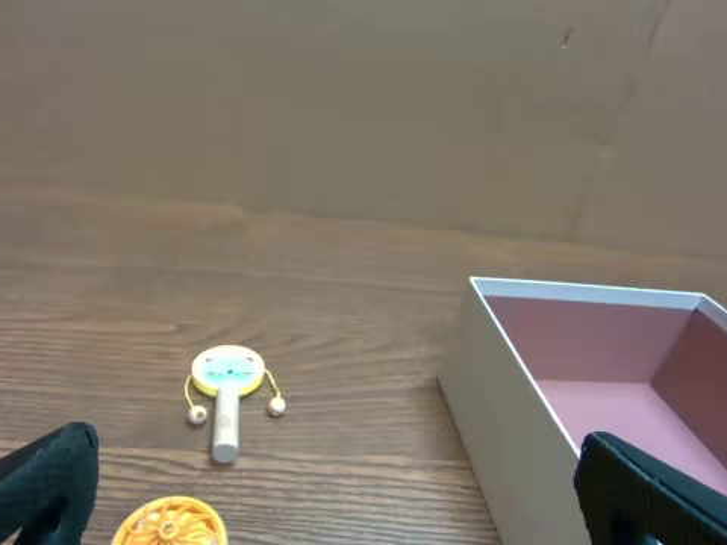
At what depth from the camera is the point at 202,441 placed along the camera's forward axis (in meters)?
0.295

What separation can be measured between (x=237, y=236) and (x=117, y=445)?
0.953 ft

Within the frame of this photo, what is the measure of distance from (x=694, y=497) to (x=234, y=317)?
0.373 meters

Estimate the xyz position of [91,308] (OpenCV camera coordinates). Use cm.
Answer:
(-22.0, 2.9, 38.6)

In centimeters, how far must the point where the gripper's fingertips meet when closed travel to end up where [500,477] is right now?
21.8

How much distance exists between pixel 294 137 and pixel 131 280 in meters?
0.251

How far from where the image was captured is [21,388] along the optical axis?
0.305m

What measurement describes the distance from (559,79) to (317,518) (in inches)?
20.74

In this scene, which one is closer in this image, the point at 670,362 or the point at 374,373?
the point at 374,373

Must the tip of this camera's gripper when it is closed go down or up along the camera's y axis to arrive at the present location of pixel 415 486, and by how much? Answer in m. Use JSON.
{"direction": "down", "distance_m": 0.094}

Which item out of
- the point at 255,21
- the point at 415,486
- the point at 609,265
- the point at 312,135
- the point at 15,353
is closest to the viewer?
the point at 415,486

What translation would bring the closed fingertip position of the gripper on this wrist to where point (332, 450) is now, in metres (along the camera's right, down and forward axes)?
(-0.015, 0.078, 0.212)

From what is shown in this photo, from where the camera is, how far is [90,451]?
90 millimetres

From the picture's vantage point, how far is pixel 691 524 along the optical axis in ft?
0.222

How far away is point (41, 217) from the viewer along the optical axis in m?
0.501

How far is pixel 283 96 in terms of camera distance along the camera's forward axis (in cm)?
54.5

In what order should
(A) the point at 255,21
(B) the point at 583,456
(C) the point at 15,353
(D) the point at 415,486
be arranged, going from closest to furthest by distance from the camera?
1. (B) the point at 583,456
2. (D) the point at 415,486
3. (C) the point at 15,353
4. (A) the point at 255,21

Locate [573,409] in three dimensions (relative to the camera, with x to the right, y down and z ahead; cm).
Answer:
(16.0, 10.5, 38.2)

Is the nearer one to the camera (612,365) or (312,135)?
(612,365)

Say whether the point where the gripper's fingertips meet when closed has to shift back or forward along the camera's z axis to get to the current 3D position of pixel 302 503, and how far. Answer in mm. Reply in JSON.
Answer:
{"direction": "forward", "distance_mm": 176}

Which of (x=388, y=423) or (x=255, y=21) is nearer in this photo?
(x=388, y=423)

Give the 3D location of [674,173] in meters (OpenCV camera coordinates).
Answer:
(0.396, -0.126, 0.640)

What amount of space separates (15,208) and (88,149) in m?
0.102

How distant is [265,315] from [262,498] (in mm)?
176

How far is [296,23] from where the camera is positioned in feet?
1.672

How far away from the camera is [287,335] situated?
40.0 centimetres

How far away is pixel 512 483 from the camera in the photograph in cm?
26.6
